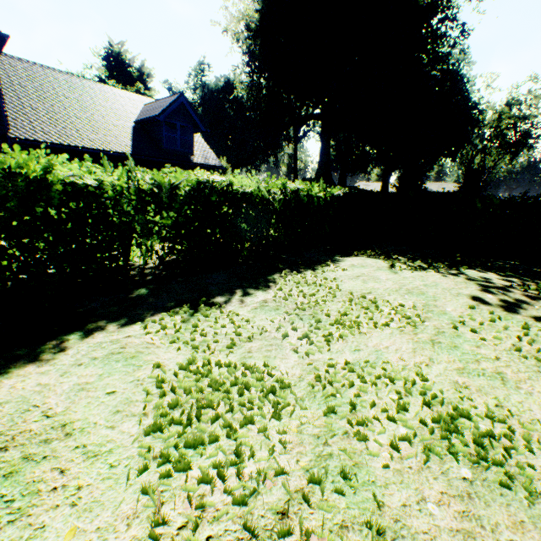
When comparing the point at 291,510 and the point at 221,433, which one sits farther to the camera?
the point at 221,433

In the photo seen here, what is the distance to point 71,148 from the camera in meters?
11.7

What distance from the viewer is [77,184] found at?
4602 mm

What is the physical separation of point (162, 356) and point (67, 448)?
1.30 m

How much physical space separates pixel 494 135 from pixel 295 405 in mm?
67170

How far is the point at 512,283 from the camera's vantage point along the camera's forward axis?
659cm

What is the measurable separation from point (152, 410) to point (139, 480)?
64cm

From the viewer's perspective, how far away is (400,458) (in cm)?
223

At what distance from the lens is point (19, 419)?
89.0 inches

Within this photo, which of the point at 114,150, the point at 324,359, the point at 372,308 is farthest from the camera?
the point at 114,150

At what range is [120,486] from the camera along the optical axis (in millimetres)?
1817

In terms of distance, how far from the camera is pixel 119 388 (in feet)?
8.77

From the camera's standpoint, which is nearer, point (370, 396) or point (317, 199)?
point (370, 396)

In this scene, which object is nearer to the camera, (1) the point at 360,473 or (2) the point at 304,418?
(1) the point at 360,473

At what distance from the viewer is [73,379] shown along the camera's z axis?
2754 millimetres

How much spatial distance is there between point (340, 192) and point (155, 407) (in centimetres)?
1078

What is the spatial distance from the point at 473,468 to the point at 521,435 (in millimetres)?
819

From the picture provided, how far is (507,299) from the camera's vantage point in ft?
19.3

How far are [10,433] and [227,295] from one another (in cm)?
352

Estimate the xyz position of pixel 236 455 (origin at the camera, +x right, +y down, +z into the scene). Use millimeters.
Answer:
(-266, 1434, 2100)

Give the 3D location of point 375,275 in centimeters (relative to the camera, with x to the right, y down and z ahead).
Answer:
(275, 14, 708)

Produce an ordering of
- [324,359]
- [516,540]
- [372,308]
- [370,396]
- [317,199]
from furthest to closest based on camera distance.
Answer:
1. [317,199]
2. [372,308]
3. [324,359]
4. [370,396]
5. [516,540]

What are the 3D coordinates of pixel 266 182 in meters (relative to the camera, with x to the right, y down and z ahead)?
(-0.12, -2.87, 8.78)
